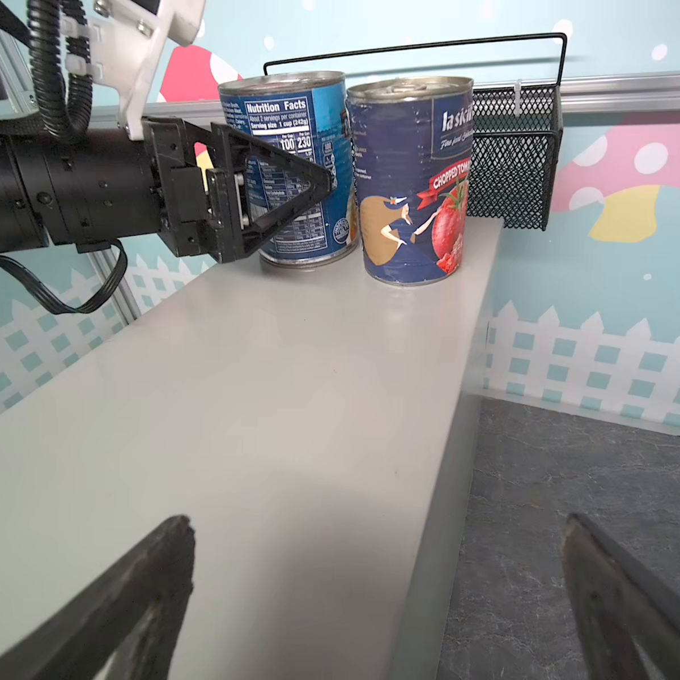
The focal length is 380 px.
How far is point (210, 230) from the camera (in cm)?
21.7
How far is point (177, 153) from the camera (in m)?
0.199
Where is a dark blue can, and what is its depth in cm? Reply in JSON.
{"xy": [410, 114], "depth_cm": 19.9}
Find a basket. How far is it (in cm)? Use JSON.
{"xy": [516, 111], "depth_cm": 43.0}
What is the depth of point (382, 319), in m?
0.230
